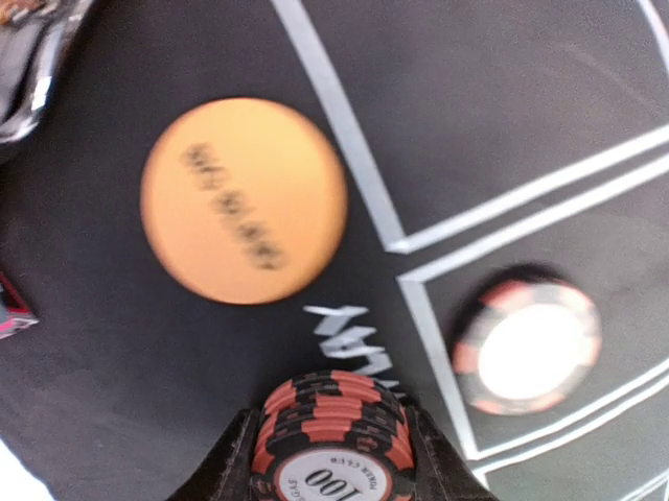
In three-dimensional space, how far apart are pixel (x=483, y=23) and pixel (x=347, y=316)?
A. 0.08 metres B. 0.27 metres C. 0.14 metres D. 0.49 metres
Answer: A
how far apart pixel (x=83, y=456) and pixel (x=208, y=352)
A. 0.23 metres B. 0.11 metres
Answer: B
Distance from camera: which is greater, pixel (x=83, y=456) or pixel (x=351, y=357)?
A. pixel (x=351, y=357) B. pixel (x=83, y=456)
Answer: B
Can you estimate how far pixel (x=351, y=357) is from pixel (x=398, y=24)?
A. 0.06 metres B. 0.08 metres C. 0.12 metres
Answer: B
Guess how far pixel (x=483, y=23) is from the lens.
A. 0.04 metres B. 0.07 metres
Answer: B
